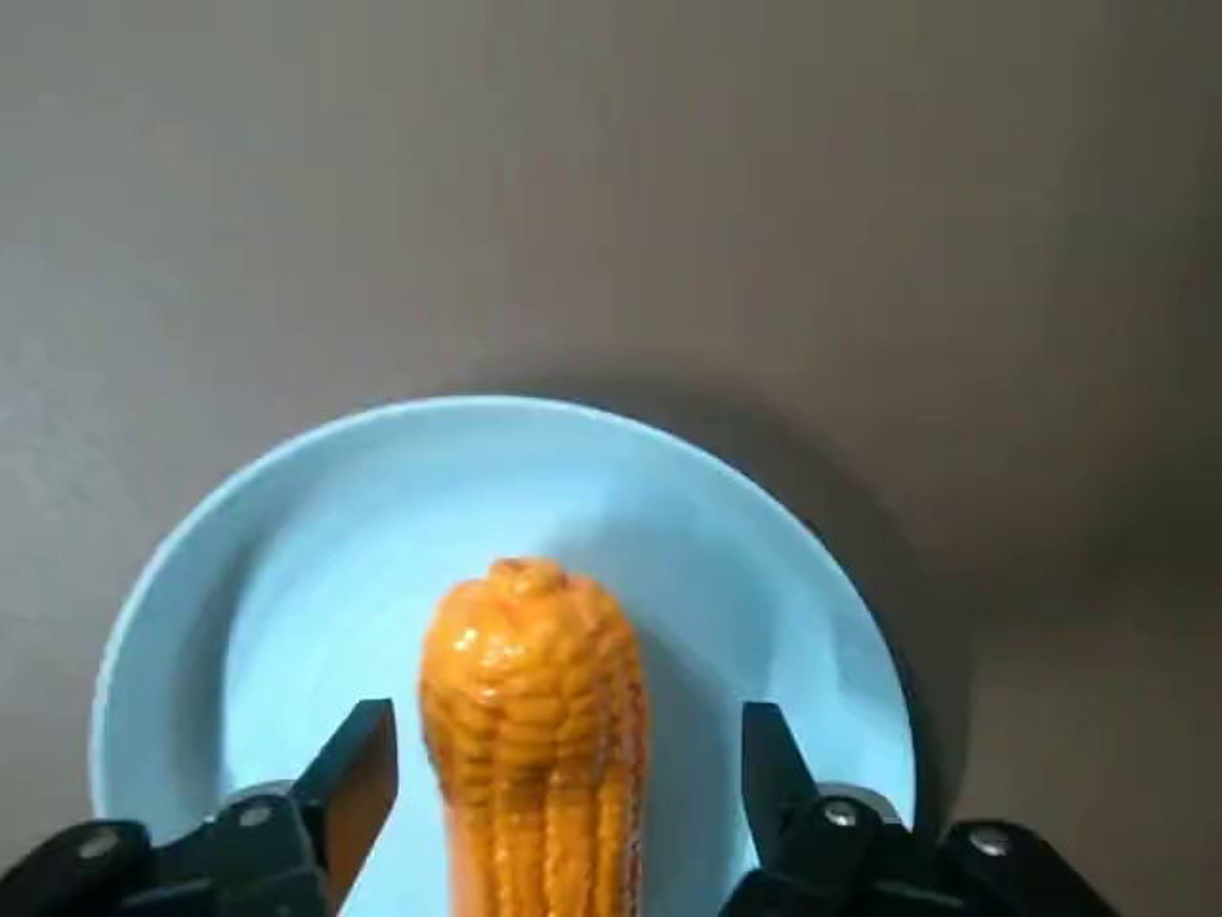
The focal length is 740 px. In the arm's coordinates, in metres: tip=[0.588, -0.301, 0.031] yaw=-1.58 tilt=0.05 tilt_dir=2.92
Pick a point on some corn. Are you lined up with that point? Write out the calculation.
Corn: at (533, 728)
Where the gripper would land: (573, 720)
Gap right in the picture ≈ -0.006 m
Gap up in the picture ≈ 0.010 m
Picture right, in the arm's axes = (cos(yaw), sin(yaw)) = (cos(-1.58), sin(-1.58)) = (-0.009, -1.000)
Picture up, in the arm's axes = (-sin(yaw), cos(yaw)) = (1.000, -0.009)
Move = gap right × picture right + gap up × picture up = -0.006 × (-0.009, -1.000) + 0.010 × (1.000, -0.009) = (0.010, 0.006) m
Target = tip + move = (0.588, -0.301) + (0.010, 0.006) = (0.598, -0.295) m
Length of the move = √(0.010² + 0.006²) = 0.012 m
Lined up (within 0.02 m)? 0.012 < 0.02, so yes
